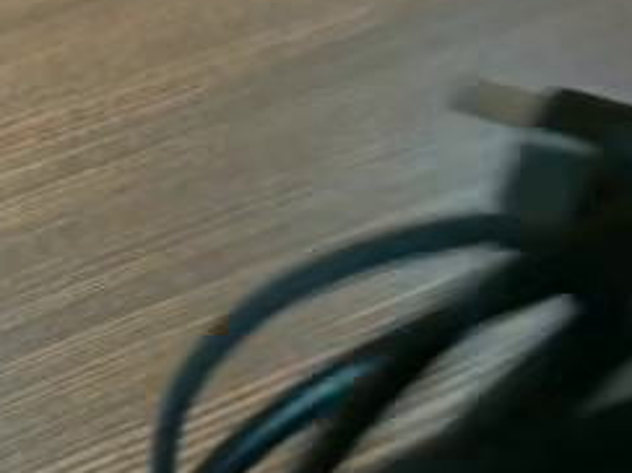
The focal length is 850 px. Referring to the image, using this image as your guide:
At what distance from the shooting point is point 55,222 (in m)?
0.350

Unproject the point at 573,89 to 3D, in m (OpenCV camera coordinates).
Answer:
(0.117, -0.068, 0.435)

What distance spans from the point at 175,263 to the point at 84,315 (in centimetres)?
4.6

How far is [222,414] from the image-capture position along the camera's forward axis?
363 mm

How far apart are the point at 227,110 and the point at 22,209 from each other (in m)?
0.101

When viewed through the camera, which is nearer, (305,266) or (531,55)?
(305,266)

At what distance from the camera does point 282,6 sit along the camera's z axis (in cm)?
39.4

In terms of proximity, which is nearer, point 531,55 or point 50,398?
point 50,398

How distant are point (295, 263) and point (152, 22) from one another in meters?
0.124

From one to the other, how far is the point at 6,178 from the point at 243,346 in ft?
0.413

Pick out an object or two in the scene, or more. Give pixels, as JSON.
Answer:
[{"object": "small silvery plug", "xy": [531, 105]}]

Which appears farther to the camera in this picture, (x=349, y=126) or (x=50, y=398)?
(x=349, y=126)

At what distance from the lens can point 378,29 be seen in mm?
408

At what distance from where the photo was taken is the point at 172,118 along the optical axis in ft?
1.221

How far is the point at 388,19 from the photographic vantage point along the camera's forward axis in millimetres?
410

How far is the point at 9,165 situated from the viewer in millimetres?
347

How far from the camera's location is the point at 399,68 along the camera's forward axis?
409 mm

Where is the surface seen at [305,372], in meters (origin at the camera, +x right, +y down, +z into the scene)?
(-0.006, 0.061, 0.377)
